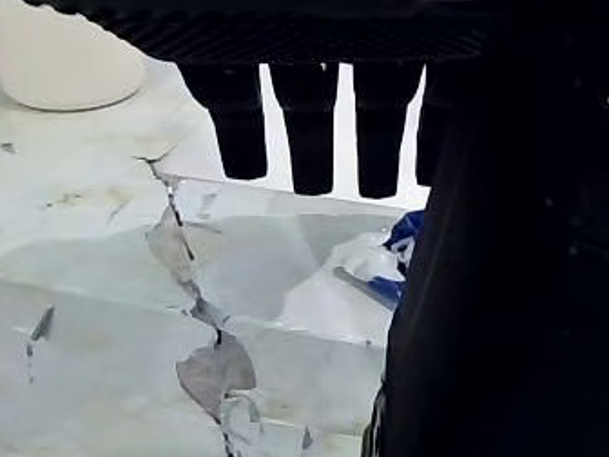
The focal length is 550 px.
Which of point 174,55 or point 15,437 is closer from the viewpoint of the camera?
point 174,55

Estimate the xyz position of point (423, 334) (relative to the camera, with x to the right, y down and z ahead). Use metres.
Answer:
(0.016, 0.014, 0.074)

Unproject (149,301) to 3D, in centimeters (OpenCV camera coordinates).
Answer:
(-4.9, 2.4, 18.8)

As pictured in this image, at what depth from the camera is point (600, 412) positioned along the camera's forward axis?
61 mm

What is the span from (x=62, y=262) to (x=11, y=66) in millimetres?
132

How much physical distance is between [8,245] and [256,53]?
16.6 centimetres

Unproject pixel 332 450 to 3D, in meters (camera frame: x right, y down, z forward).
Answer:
(0.011, 0.081, 0.203)

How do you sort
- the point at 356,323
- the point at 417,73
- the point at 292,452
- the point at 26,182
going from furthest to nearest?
the point at 26,182, the point at 292,452, the point at 356,323, the point at 417,73

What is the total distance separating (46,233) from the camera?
22.1 cm

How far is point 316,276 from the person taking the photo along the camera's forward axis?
0.632ft

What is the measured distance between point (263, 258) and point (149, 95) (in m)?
0.161

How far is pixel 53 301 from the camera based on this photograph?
0.199m

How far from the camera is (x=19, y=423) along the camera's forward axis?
258 mm

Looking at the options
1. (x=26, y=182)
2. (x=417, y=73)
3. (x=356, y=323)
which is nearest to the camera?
(x=417, y=73)

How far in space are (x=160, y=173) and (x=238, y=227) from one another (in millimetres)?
56

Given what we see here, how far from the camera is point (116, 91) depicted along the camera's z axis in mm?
314

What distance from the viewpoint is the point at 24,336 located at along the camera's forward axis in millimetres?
215

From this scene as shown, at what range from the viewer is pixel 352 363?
173mm

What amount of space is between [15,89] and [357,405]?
0.231 m

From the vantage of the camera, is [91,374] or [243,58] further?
[91,374]

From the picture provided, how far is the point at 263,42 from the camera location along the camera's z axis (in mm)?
80

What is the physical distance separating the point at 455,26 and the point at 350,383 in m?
0.132
